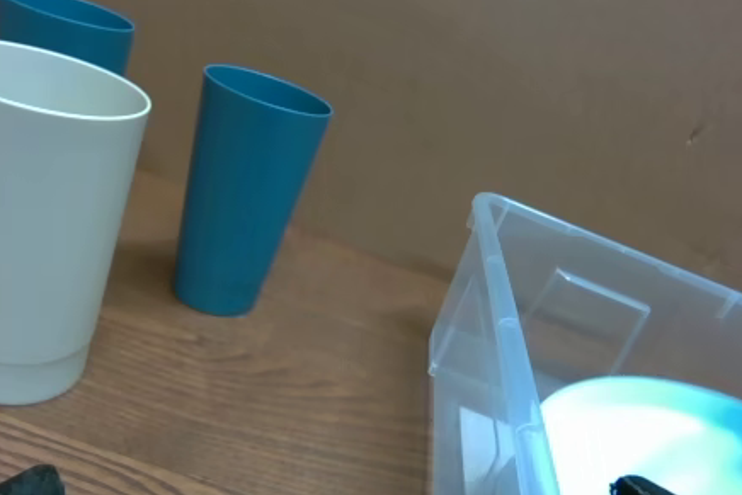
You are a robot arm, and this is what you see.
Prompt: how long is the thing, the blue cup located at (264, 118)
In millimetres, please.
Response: 180 millimetres end to end.

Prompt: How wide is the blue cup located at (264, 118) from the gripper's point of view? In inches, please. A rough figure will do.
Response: That'd be about 3 inches.

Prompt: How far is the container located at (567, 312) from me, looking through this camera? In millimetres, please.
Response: That's 494 millimetres.

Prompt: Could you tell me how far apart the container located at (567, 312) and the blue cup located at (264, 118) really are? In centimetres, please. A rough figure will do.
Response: Just about 32 centimetres.

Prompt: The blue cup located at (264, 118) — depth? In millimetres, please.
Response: It's 337 millimetres away.

